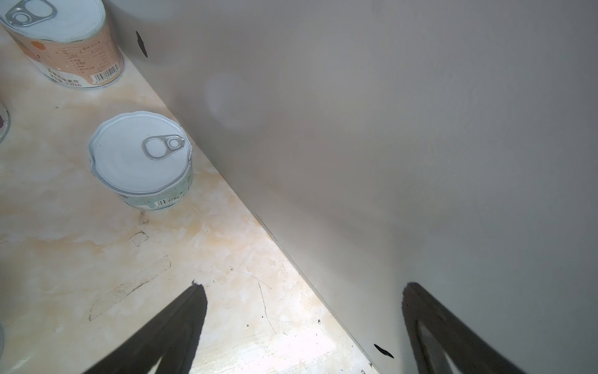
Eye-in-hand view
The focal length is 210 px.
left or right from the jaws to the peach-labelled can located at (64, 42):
left
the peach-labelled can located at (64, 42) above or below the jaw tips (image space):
above
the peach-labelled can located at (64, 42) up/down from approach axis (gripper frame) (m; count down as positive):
-0.104
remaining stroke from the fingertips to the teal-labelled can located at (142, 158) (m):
0.109
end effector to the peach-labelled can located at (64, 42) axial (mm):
152
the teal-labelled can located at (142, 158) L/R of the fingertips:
left
